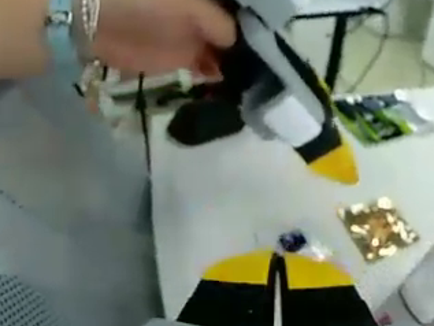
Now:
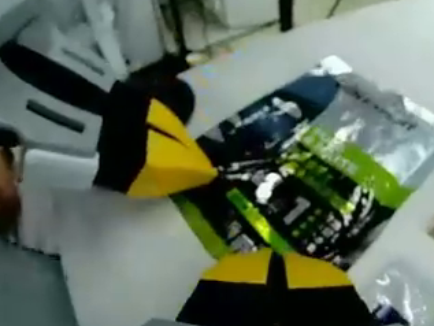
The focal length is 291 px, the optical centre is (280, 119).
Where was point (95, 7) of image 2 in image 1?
hidden
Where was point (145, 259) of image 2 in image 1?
[201, 184]
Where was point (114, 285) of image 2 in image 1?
[180, 191]
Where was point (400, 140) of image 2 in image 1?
hidden
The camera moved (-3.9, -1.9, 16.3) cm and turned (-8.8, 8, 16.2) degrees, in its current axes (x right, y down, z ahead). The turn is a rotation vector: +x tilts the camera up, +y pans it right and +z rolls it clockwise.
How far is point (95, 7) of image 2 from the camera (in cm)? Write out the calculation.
In image 1: hidden, so can't triangulate
Estimated depth ≈ 80.2 cm
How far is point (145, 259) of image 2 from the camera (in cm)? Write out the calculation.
In image 1: (201, 184)
Lens distortion: too large to triangulate
Estimated depth ≈ 12.1 cm
